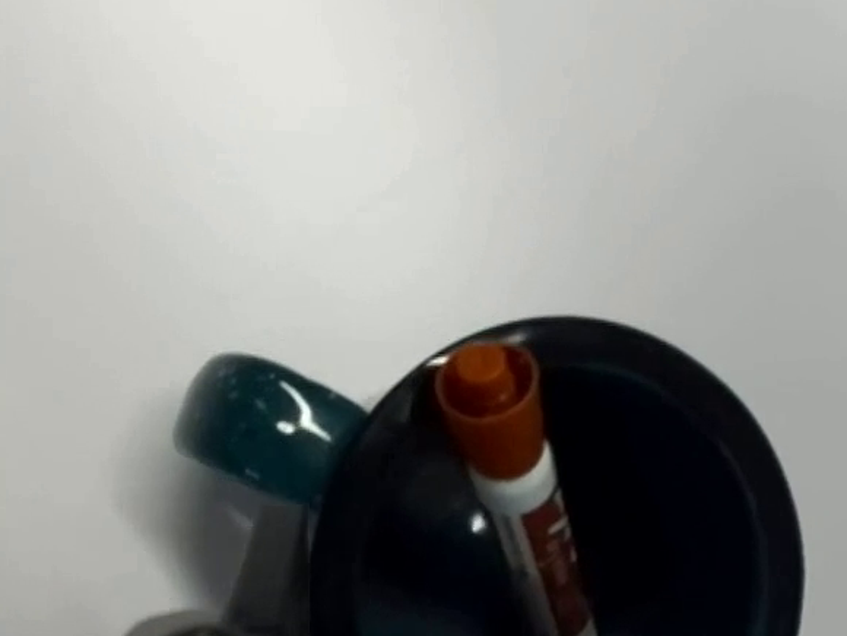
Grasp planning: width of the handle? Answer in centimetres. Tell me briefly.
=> I'd put it at 2.5 cm.
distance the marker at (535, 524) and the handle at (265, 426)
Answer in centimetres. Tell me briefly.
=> About 5.8 cm apart.
